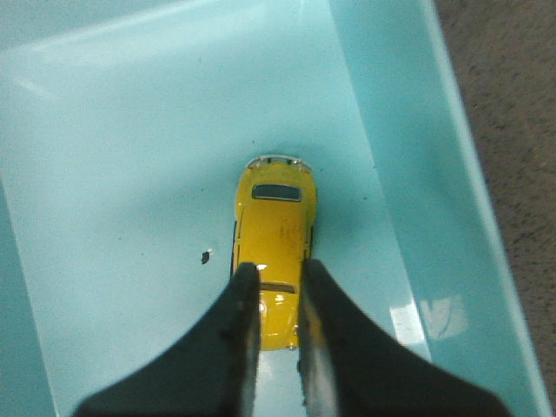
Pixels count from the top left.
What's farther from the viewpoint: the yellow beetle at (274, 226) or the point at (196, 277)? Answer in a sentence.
My answer is the point at (196, 277).
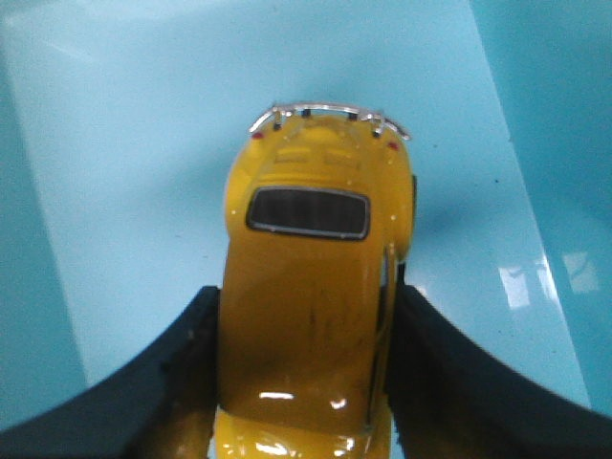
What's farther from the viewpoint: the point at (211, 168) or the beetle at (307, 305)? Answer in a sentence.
My answer is the point at (211, 168).
